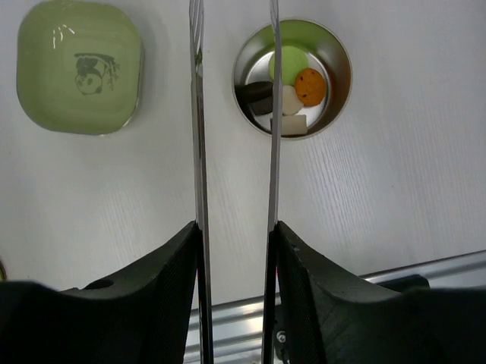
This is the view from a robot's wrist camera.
Prompt: The gripper tips — how far from the light-green dish at <80, 54>?
Response: 33.5 cm.

